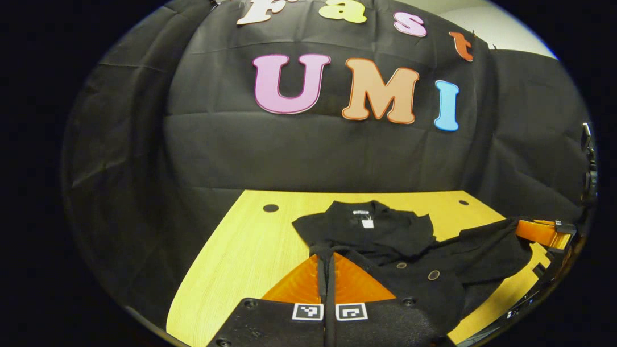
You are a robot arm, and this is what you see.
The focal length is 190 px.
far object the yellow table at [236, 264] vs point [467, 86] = Point [467, 86].
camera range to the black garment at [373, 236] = 38 cm.
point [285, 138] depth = 69 cm.
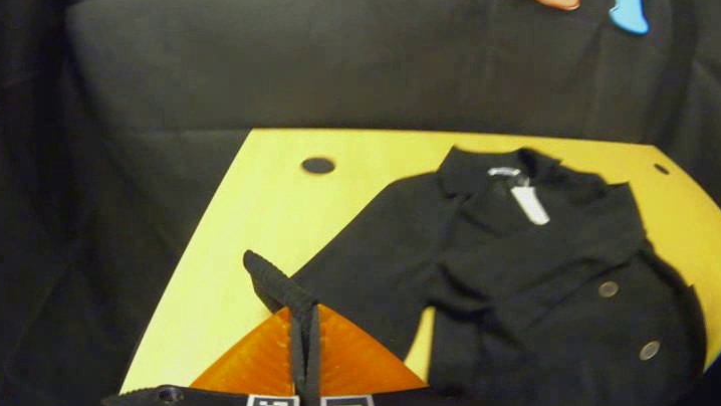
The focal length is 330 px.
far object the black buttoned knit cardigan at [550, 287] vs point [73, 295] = Point [73, 295].
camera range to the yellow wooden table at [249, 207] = 38 cm.
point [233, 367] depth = 9 cm.
